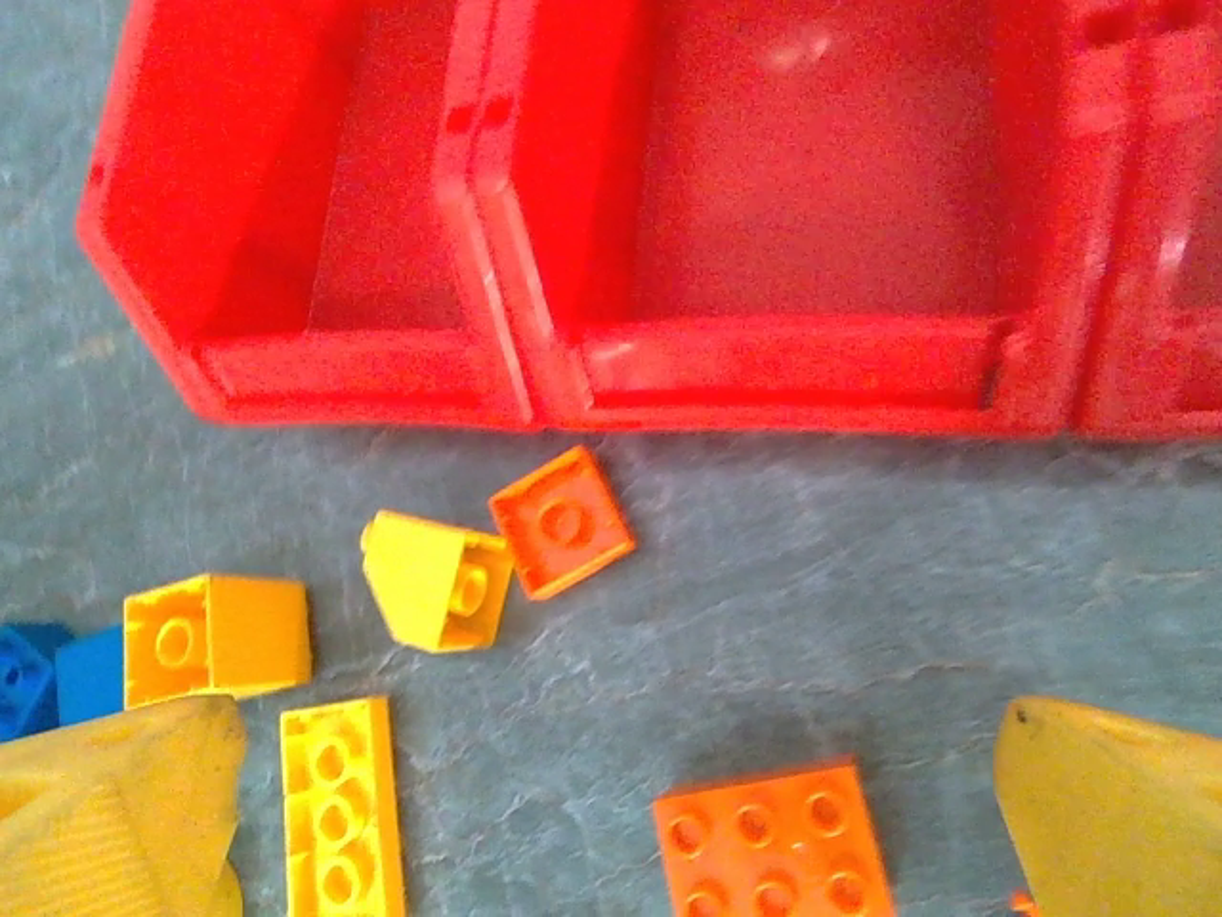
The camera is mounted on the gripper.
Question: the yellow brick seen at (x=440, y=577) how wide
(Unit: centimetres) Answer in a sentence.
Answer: The estimated width of the yellow brick seen at (x=440, y=577) is 4.0 centimetres.

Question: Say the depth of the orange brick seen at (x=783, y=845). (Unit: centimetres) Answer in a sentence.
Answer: Measured from the camera, the orange brick seen at (x=783, y=845) is 16.4 centimetres away.

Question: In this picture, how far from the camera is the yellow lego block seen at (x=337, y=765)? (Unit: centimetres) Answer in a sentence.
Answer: The estimated depth of the yellow lego block seen at (x=337, y=765) from the camera is 21.6 centimetres.

